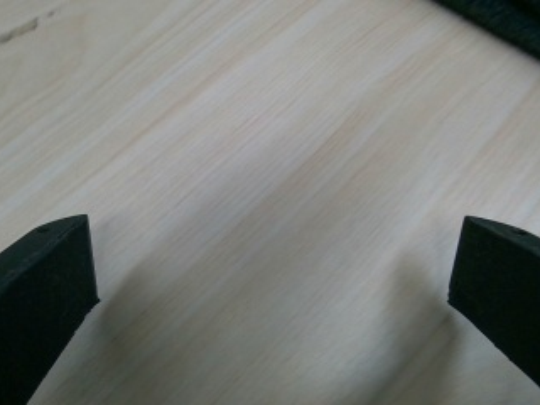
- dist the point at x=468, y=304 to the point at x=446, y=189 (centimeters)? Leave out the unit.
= 4.4
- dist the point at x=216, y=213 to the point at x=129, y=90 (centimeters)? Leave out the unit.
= 5.8
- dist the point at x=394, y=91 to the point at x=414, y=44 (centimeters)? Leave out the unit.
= 2.5
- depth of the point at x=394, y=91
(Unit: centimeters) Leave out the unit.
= 13.3
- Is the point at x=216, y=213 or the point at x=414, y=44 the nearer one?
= point at x=216, y=213
